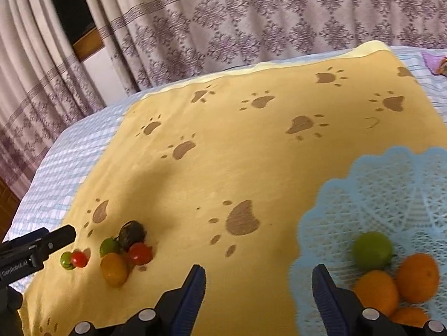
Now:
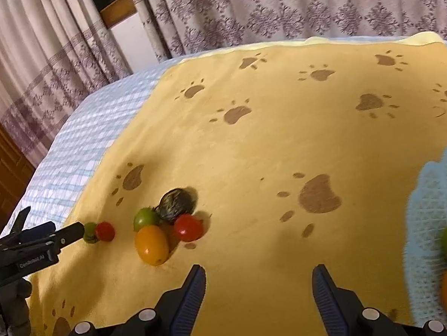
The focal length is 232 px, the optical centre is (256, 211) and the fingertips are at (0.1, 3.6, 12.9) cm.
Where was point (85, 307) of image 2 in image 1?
[65, 324]
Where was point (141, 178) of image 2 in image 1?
[106, 212]
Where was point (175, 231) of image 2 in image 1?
[130, 257]
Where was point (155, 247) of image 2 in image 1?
[116, 271]
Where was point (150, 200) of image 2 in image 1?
[112, 232]
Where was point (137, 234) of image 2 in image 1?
[102, 261]
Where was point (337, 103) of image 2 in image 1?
[271, 129]
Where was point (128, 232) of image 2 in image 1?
[96, 260]
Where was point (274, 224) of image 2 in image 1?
[204, 247]
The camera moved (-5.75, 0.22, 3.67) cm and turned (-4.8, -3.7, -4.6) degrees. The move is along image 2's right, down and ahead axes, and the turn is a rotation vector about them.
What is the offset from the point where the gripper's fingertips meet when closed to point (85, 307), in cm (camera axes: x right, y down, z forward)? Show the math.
In image 1: (65, 324)
Lens distortion: too large to triangulate
Depth by eye ≈ 19.6 cm
Right of the camera ≈ -19.7 cm
Down from the camera ≈ 11.0 cm
From the fingertips = (right, down, depth) − fingertips = (-19.7, 11.0, 19.6) − (0.1, 3.6, 12.9) = (-19.8, 7.4, 6.7) cm
Between the fingers? no
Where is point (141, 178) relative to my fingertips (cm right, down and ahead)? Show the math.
In image 1: (106, 212)
Lens distortion: too large to triangulate
Depth by eye ≈ 29.2 cm
Right of the camera ≈ -16.0 cm
Down from the camera ≈ -4.7 cm
From the fingertips = (right, down, depth) − fingertips = (-16.0, -4.7, 29.2) − (0.1, 3.6, 12.9) = (-16.1, -8.3, 16.3) cm
Between the fingers? no
